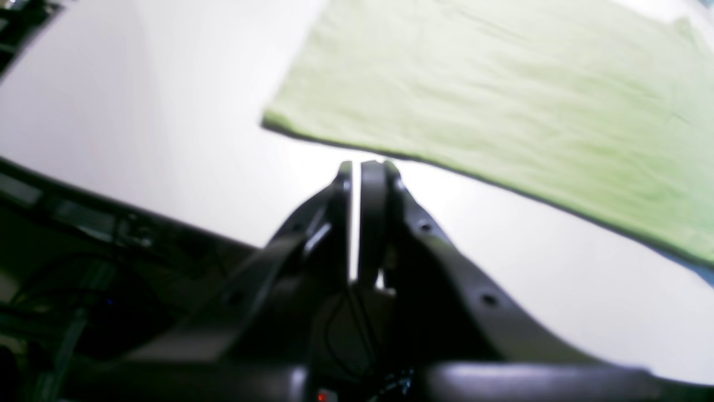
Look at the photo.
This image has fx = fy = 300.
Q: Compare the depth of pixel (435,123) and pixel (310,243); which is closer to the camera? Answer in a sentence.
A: The closer one is pixel (310,243).
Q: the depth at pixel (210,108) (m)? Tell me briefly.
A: 0.221 metres, roughly.
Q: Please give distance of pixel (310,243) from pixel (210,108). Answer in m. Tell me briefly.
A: Somewhere around 0.187 metres.
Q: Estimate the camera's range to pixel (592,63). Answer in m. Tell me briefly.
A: Maybe 0.331 metres.
